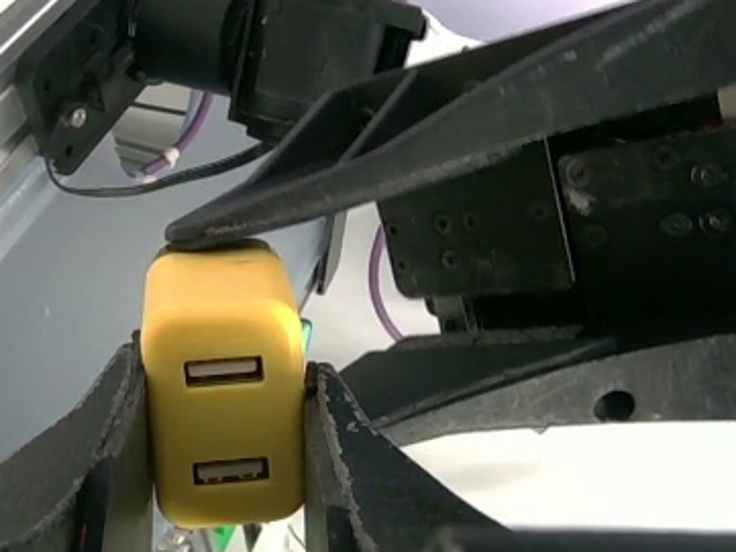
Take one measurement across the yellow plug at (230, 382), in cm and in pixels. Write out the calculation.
Physical size ≈ 2.5 cm
Endpoints: (148, 389), (304, 376)
Size in the image = √((304 − 148)² + (389 − 376)²) = 157 px
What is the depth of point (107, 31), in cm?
40.2
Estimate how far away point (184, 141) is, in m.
0.518
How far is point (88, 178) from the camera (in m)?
0.443
